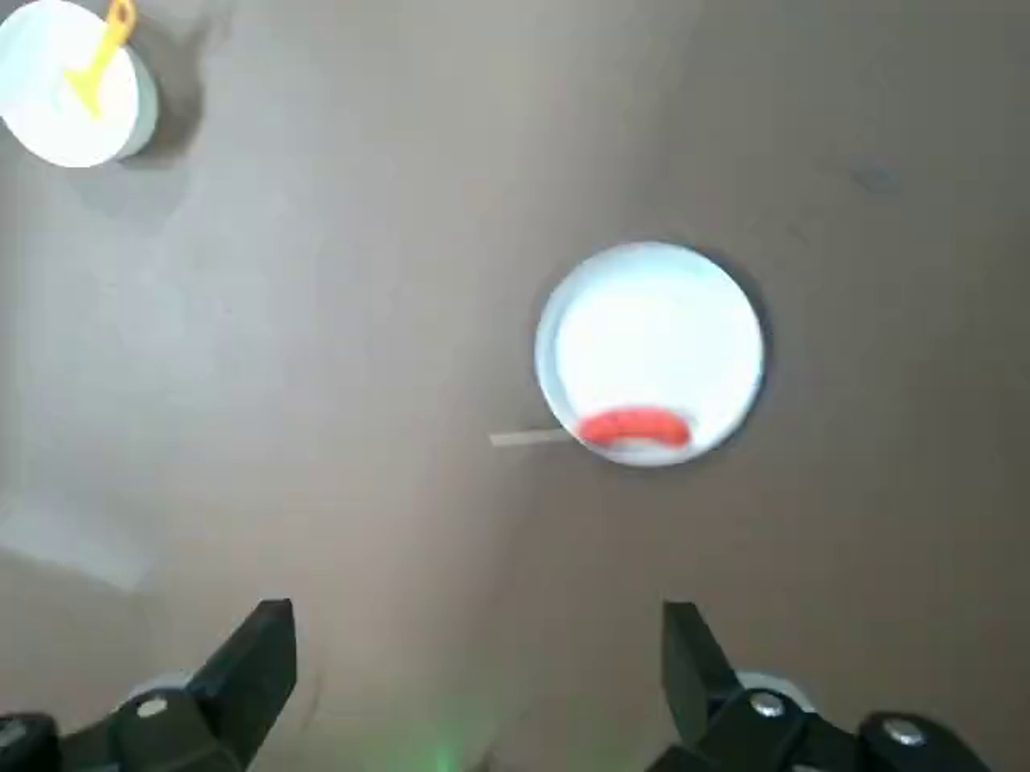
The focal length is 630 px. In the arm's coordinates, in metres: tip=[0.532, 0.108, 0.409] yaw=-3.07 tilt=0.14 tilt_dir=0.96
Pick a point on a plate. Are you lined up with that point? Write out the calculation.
Plate: at (649, 332)
Where the gripper would land: (548, 352)
Offset right in the picture ≈ 0.085 m
Offset up in the picture ≈ 0.017 m
Picture right, in the arm's axes = (cos(yaw), sin(yaw)) = (cos(-3.07), sin(-3.07)) = (-0.997, -0.072)
Picture up, in the arm's axes = (-sin(yaw), cos(yaw)) = (0.072, -0.997)
Move = offset right × picture right + offset up × picture up = 0.085 × (-0.997, -0.072) + 0.017 × (0.072, -0.997) = (-0.084, -0.023) m
Goal = tip + move = (0.532, 0.108) + (-0.084, -0.023) = (0.448, 0.085) m
Distance to move = √((-0.084)² + (-0.023)²) = 0.087 m
Lined up (within 0.02 m)? 0.087 ≥ 0.02, so no
